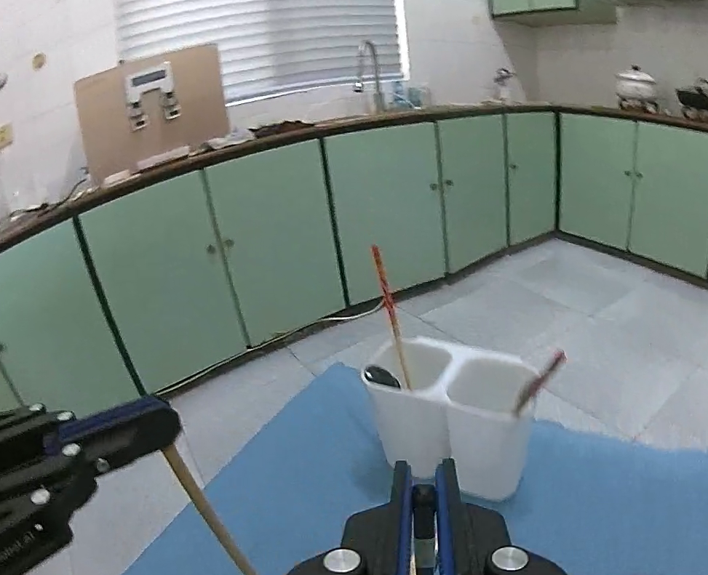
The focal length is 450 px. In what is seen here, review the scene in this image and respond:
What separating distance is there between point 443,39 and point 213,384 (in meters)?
2.170

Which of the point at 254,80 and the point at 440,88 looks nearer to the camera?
the point at 254,80

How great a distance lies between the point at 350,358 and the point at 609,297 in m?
1.138

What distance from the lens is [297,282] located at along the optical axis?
1667 millimetres

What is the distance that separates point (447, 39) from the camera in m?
2.289

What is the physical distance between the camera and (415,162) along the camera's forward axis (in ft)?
5.729

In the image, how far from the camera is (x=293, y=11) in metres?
1.841

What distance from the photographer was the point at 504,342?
4.979ft

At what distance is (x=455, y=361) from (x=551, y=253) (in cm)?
210.2

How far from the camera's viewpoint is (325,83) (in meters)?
2.048

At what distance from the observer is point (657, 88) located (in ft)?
6.475

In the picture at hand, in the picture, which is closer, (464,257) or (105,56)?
(105,56)

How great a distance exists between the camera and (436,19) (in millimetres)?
2213

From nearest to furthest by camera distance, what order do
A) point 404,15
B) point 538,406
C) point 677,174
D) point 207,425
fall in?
1. point 538,406
2. point 207,425
3. point 677,174
4. point 404,15

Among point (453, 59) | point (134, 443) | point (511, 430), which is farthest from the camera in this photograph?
point (453, 59)

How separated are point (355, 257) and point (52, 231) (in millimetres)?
1128

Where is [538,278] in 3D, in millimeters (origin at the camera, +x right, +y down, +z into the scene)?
(848, -60, 1959)

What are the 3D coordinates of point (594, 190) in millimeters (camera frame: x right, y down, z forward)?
(1244, -560, 2102)

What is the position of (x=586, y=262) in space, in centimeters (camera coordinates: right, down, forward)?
(116.7, -15.8, 206.0)

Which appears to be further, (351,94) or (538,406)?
(351,94)

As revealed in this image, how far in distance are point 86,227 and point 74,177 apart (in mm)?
541

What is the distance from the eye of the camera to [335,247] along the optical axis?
1707 mm

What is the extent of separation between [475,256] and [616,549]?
1.857 m
